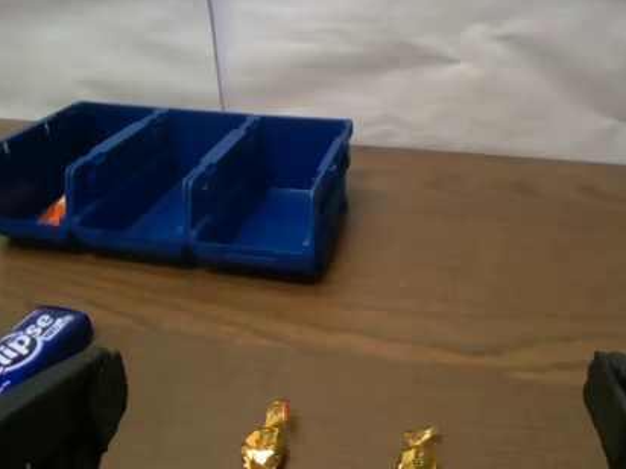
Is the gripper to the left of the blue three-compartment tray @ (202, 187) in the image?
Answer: no
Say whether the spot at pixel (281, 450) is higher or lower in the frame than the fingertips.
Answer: lower
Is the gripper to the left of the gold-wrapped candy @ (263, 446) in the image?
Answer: no
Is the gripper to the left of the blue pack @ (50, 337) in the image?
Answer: no
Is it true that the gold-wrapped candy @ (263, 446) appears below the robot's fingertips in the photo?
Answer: yes
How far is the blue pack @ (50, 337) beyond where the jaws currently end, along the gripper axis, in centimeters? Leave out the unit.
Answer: 14.7
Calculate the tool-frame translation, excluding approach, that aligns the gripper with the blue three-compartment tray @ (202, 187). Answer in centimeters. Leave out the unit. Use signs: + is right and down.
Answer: (-12.5, 9.6)
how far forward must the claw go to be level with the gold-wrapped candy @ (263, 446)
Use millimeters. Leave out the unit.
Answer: 94
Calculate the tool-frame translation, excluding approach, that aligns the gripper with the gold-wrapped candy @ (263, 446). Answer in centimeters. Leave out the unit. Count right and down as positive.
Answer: (-5.3, 16.4)
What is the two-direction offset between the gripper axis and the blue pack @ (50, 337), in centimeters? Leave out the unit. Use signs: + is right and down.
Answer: (-19.1, 14.1)
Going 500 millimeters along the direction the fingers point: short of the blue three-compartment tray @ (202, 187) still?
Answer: no
